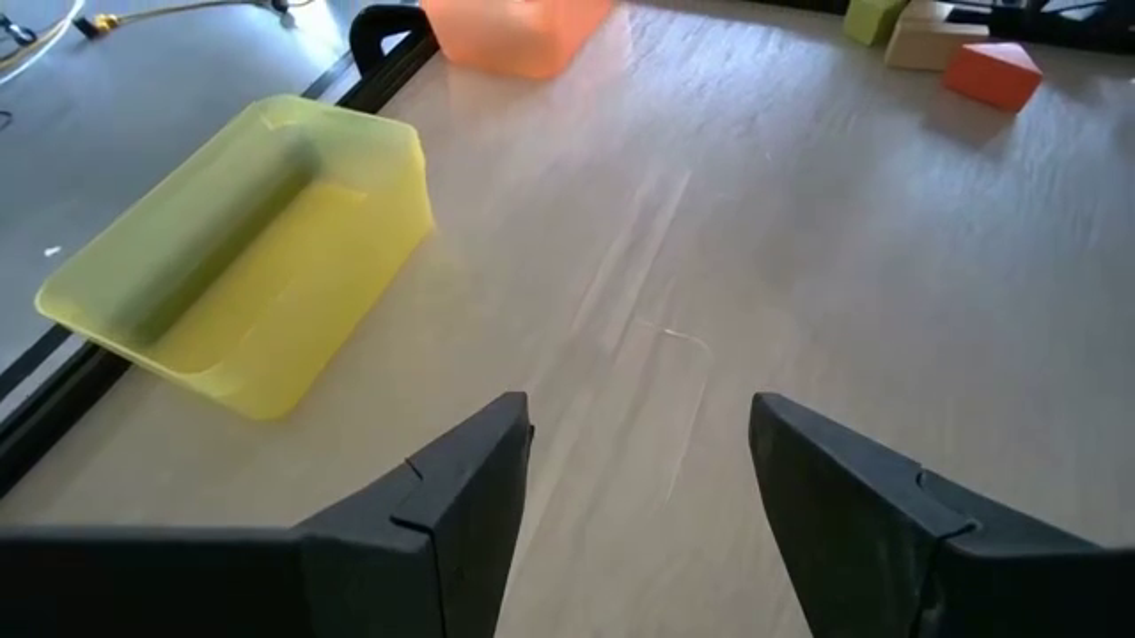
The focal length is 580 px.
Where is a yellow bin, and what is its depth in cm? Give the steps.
Location: (226, 284)
Edges: (169, 176), (358, 321)
Size in the image = sqrt((358 - 169)^2 + (321 - 176)^2) = 238 px
Actual size ≈ 13.7 cm
Depth = focal length * actual size / size in the image = 580 * 13.7 / 238 = 33.4 cm
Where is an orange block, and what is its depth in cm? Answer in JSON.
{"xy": [995, 77], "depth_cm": 39.6}
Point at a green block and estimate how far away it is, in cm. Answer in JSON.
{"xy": [876, 25], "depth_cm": 45.0}
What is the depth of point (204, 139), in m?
1.89
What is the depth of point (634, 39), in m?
0.49
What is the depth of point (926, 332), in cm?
31.1
